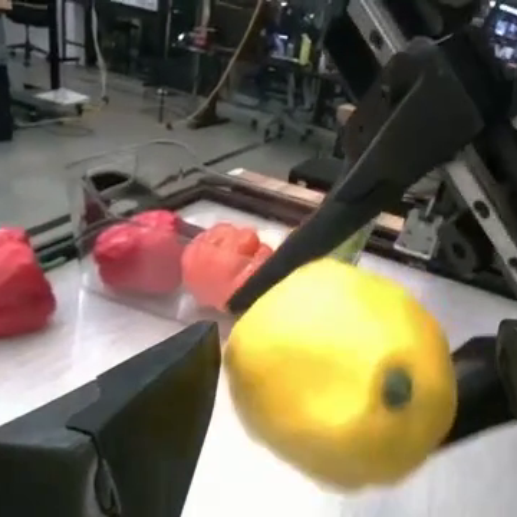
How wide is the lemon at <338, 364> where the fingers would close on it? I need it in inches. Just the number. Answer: 2.1
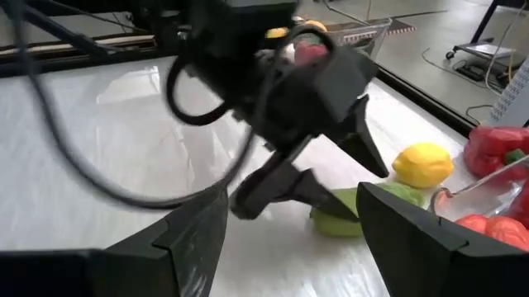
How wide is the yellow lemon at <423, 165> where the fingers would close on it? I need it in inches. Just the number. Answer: 2.5
